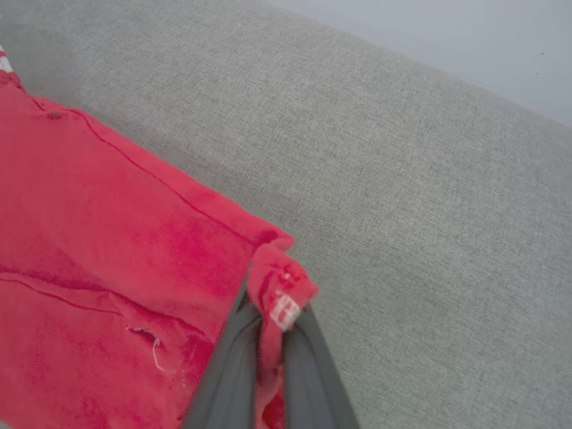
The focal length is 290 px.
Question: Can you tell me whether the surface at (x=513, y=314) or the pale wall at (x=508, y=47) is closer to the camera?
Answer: the surface at (x=513, y=314)

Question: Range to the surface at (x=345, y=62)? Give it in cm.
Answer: 26.0 cm

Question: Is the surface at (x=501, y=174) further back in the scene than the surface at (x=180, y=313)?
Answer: yes

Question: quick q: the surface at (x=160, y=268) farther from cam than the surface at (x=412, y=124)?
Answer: no

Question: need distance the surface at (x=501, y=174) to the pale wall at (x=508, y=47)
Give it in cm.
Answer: 21.6 cm

